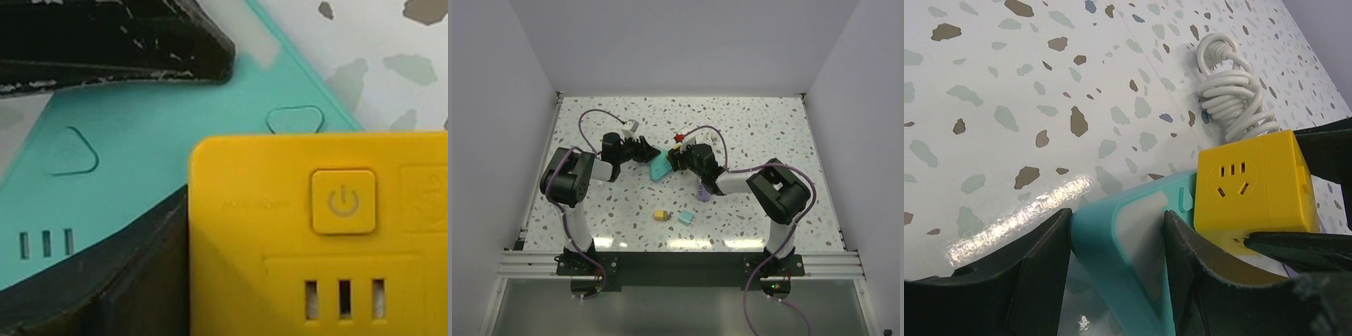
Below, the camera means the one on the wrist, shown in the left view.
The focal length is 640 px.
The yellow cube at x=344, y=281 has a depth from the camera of 12 centimeters.
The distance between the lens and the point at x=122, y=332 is 9 centimeters.
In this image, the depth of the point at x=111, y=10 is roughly 16 centimeters.
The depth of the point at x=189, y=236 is 13 centimeters.
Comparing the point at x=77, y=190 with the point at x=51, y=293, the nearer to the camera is the point at x=51, y=293.
